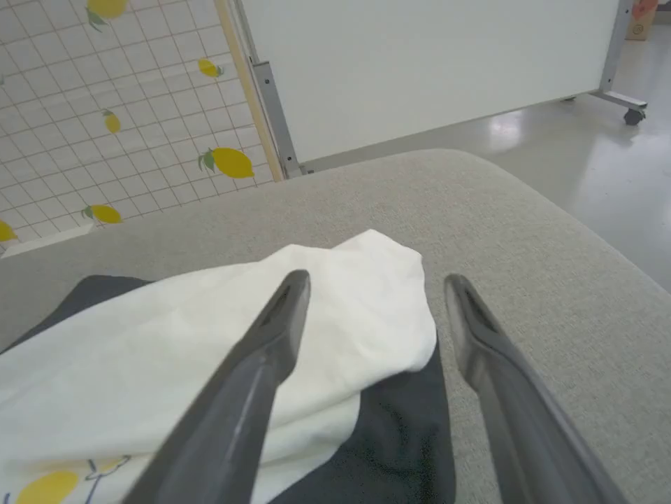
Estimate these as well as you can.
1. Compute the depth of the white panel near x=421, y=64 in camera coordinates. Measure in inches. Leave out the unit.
40.4
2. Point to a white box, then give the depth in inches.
no white box visible
